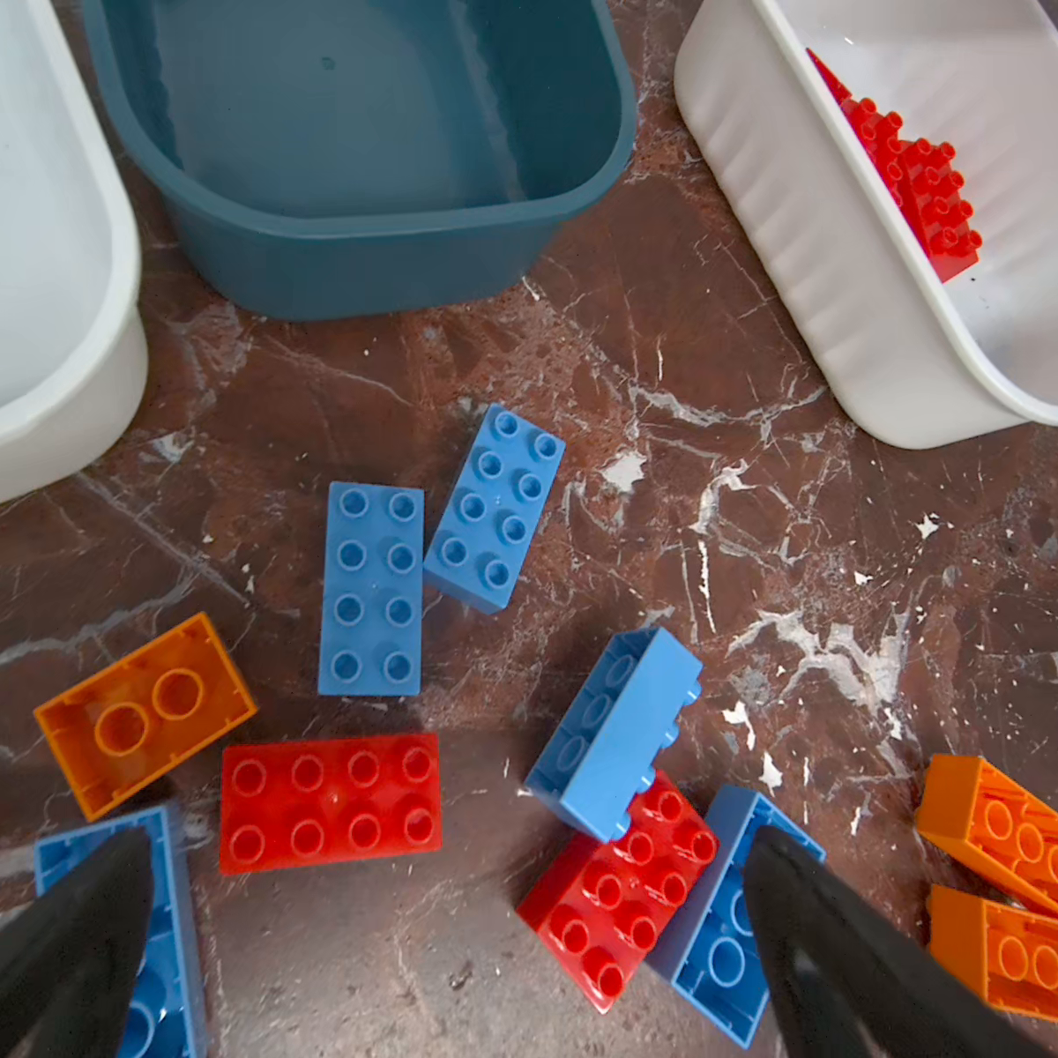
**Question:** Left or right: in which direction does the small orange plastic brick at (170, 696) need to move to be horizontally centred, with the camera kept still?
(A) left
(B) right
**Answer:** B

**Question:** Is the small orange plastic brick at (170, 696) to the right of the blue brick at (481, 541) or to the left of it, in the image?
(A) right
(B) left
**Answer:** B

**Question:** Is the measured width of the blue brick at (481, 541) above 2 cm?
(A) No
(B) Yes
**Answer:** B

**Question:** Is the small orange plastic brick at (170, 696) less broad than 2 cm?
(A) Yes
(B) No
**Answer:** B

